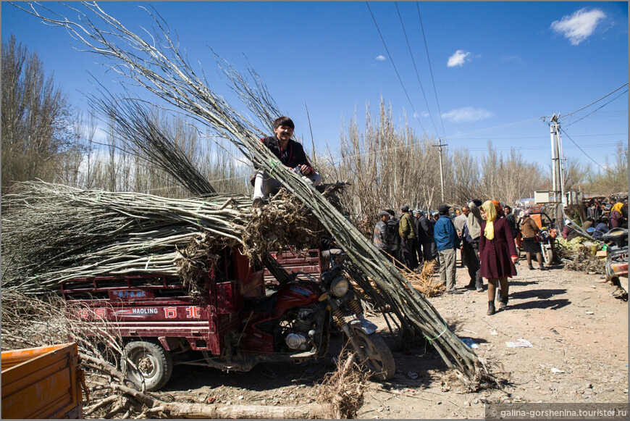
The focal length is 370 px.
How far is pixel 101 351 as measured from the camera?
4.20 meters

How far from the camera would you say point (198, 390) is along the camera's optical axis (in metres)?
4.08

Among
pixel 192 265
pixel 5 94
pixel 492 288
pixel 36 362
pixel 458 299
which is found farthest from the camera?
pixel 5 94

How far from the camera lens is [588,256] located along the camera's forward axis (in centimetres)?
902

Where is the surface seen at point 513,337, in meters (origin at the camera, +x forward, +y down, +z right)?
(4.86, 1.66, 2.60)

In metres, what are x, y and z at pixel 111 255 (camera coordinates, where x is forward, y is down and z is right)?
(4.20, 0.51, -2.30)

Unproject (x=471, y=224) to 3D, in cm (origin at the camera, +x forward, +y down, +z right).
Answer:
(793, 29, 334)

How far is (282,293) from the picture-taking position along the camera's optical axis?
4070 mm

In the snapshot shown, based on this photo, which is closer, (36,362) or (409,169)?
(36,362)

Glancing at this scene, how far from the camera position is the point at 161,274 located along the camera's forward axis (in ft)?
12.8

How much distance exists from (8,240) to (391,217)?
9.18 metres

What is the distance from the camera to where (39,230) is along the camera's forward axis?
4418 mm

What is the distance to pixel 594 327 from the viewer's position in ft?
16.5

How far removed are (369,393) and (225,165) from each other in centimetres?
1307

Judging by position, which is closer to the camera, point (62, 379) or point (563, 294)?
point (62, 379)

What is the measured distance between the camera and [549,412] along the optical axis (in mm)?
3037

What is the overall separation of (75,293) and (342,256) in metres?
3.10

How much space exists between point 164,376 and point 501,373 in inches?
139

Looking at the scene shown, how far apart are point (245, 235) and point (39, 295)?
9.48 ft

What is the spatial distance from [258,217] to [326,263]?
5.46 ft

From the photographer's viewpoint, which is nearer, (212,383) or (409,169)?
(212,383)

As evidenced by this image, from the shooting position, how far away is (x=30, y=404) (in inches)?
91.6

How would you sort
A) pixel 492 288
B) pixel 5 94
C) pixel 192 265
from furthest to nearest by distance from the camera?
pixel 5 94, pixel 492 288, pixel 192 265
